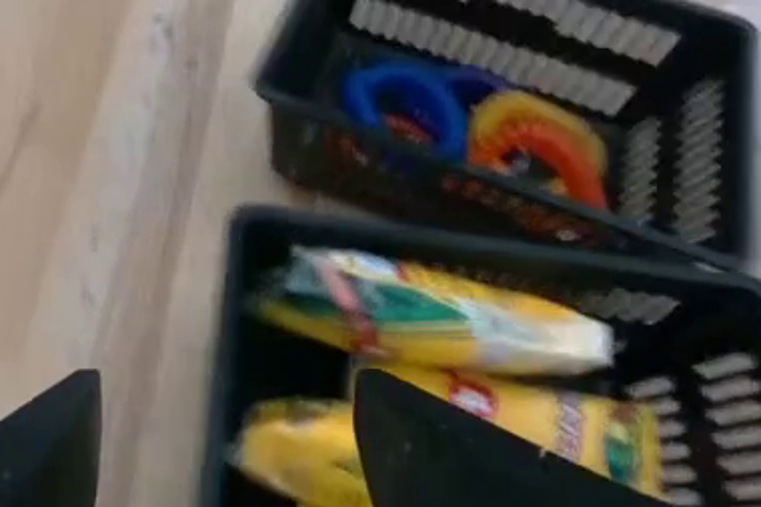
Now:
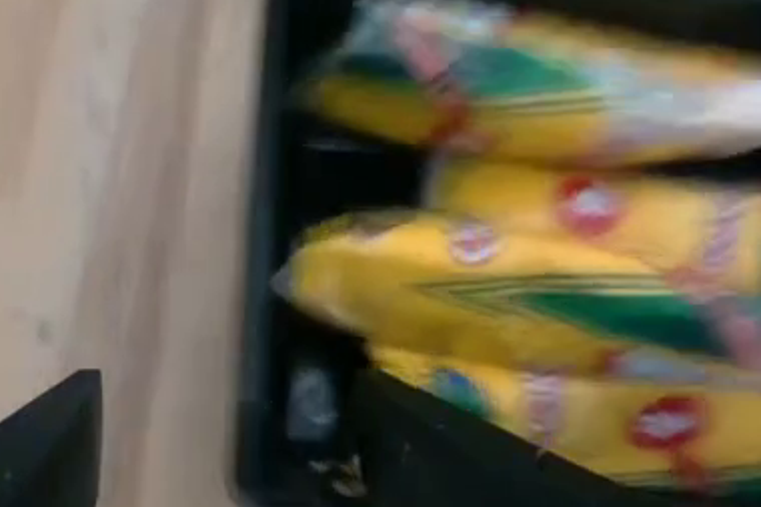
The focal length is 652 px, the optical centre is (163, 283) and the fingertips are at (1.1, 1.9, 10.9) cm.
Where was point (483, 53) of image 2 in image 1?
[387, 290]
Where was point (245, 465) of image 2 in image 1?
out of view
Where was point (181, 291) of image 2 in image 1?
[150, 446]
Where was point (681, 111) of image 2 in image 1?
[532, 340]
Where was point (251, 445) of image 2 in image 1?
out of view
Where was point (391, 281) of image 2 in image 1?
[317, 457]
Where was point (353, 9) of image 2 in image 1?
[291, 251]
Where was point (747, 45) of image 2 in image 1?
[567, 303]
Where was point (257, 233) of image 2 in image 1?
[218, 403]
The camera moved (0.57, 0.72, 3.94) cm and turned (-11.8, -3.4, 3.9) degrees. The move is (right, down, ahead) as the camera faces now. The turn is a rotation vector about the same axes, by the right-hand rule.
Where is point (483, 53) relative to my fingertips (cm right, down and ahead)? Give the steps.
Same point in image 1: (387, 290)
Lens distortion: small
With the camera's turn undone = (387, 290) rotated by (11.8, 3.4, -3.9) degrees = (432, 135)
Parallax in y = 135 - 53 = 82 px
Pixels from centre = 135 - 283 = -148 px
Depth = (focal length * move down - pixels from centre * move ahead) / parallax = (652 * 0.72 - (-148) * 3.94) / 82 = (469.44 - (-583.12)) / 82 = 1052.56 / 82 = 12.8 cm
Right of the camera = (x - centre x) * depth / focal length = (483 - 163) * 12.8 / 652 = 6.3 cm
Down from the camera = (y - centre y) * depth / focal length = (53 - 283) * 12.8 / 652 = -4.5 cm
From the fingertips = (right, down, depth) - fingertips = (6.3, -4.5, 12.8) - (1.1, 1.9, 10.9) = (5.2, -6.4, 1.9) cm
Is that point where the fingertips would close? no
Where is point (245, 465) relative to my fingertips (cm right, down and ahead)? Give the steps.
Same point in image 1: out of view, so can't triangulate
Depth by eye ≈ 10.8 cm
Right of the camera = (x - centre x) * depth / focal length = (245 - 163) * 10.8 / 652 = 1.4 cm
Down from the camera = (y - centre y) * depth / focal length = (465 - 283) * 10.8 / 652 = 3.0 cm
From the fingertips = (right, down, depth) - fingertips = (1.4, 3.0, 10.8) - (1.1, 1.9, 10.9) = (0.3, 1.1, -0.1) cm
Is that point where the fingertips would close? maybe
